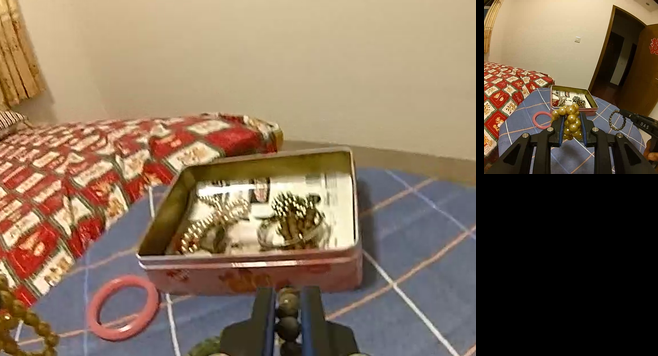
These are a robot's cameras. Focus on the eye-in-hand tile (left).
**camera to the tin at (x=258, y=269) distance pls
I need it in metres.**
0.275 metres

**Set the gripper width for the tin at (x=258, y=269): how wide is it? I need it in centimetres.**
20.8 centimetres

